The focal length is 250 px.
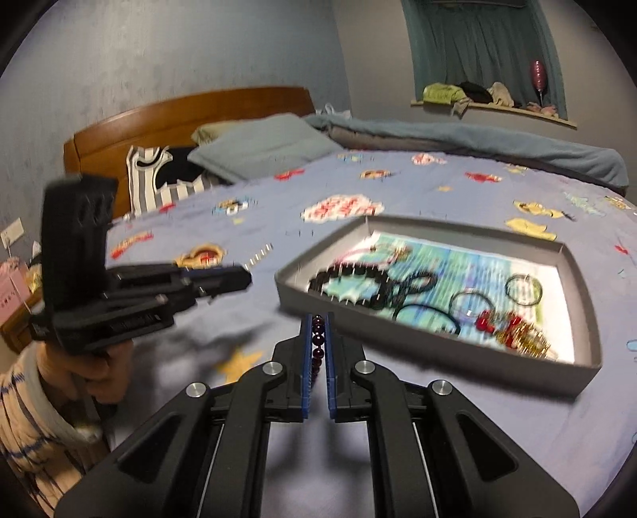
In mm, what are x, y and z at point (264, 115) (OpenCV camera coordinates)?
(-330, -945, 1361)

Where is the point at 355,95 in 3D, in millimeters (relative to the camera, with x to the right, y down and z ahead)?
(409, -1708, 2076)

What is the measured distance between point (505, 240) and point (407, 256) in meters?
0.131

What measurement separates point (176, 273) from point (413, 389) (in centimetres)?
17.7

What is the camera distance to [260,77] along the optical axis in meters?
1.329

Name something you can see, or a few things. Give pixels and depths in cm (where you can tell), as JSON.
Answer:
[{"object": "wooden headboard", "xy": [191, 112], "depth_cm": 103.0}, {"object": "tray", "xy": [450, 355], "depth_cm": 13.5}, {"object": "dark purple bead bracelet", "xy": [317, 339]}]

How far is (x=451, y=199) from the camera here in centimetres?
44.8

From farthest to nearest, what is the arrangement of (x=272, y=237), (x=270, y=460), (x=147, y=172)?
(x=147, y=172) > (x=272, y=237) > (x=270, y=460)

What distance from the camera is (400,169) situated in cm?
71.5

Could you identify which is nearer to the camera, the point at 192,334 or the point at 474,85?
the point at 192,334

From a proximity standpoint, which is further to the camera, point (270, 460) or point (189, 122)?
point (189, 122)

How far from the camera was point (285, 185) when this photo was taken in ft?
2.277

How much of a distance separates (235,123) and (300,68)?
0.999 metres

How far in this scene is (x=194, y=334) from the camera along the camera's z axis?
22.7cm

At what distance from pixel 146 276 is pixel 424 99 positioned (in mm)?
2362

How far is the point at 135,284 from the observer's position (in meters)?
0.155

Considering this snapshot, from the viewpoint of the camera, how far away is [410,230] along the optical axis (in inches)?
12.38

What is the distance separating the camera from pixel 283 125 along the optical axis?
1.127 m
